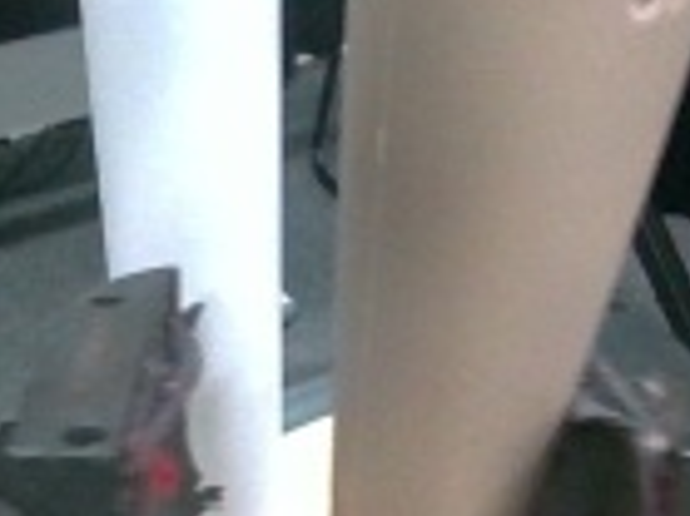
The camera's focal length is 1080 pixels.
From the lens, pixel (47,240) is about 183.8 cm away.
Between the thin pole located at (171,32) and pixel (86,270), the distance is 170.3 cm.
Given pixel (81,379) and the thin pole located at (171,32), the farther one from the lens is the thin pole located at (171,32).
Looking through the camera, pixel (86,270) is about 175.8 cm away.
The distance from the camera to pixel (171,156) is 11.2 cm.
